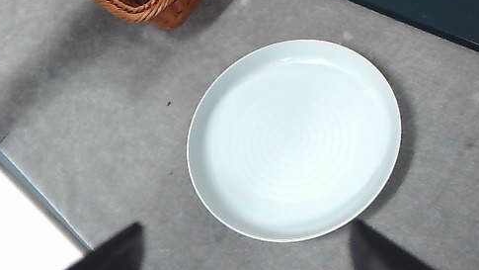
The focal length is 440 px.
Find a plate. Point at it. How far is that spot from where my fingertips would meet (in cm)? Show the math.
Where the fingertips would meet: at (248, 235), depth ≈ 12.3 cm
Plate: at (292, 143), depth ≈ 38.8 cm
Forward = object depth - fingertip depth = 38.8 - 12.3 = 26.5 cm
Right of the fingertips ≈ 4.1 cm
Down from the fingertips ≈ -1.6 cm
Straight-line distance = sqrt(forward^2 + right^2 + down^2) = sqrt(26.5^2 + 4.1^2 + (-1.6)^2) = 26.9 cm
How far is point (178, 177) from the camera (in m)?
0.418
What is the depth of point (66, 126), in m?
0.494
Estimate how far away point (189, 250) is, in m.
0.384
